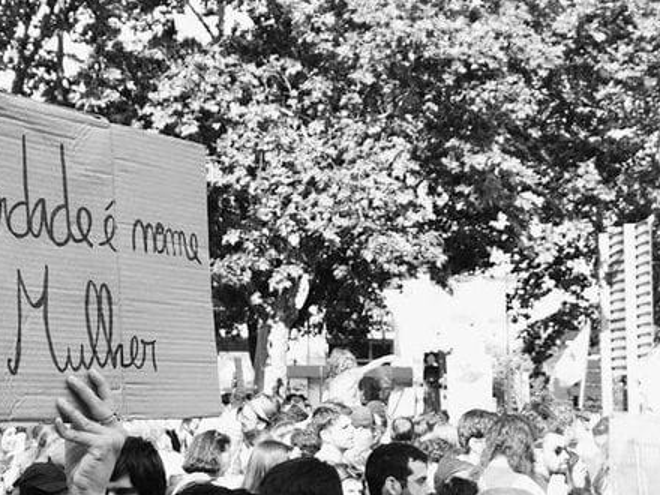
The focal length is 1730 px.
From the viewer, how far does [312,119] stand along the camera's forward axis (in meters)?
32.1

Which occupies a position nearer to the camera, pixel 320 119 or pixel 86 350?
pixel 86 350

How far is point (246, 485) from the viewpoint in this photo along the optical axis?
860cm

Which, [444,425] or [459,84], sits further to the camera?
[459,84]

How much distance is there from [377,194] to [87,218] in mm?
25831

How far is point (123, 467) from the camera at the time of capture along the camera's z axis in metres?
5.90

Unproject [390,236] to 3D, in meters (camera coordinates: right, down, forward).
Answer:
(1.08, -0.20, 30.89)

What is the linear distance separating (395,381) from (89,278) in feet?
74.8

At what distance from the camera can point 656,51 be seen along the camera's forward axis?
36.9 meters

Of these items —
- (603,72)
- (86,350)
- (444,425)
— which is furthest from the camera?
(603,72)

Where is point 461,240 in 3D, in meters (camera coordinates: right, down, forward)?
(2.68, -0.14, 35.41)

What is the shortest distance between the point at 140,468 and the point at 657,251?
34138 mm

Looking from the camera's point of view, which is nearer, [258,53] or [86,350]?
[86,350]

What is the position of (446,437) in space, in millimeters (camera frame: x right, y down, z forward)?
(886, 1446, 13208)

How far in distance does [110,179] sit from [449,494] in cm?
353

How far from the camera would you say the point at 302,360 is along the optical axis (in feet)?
182

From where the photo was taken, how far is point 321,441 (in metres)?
10.6

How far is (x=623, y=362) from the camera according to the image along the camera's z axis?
35.0 feet

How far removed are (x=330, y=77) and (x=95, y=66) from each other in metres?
4.35

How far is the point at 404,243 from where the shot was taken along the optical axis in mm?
30911

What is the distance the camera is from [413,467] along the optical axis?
6800mm

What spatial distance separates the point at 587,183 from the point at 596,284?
351 cm

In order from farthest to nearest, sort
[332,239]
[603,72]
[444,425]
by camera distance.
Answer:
1. [603,72]
2. [332,239]
3. [444,425]
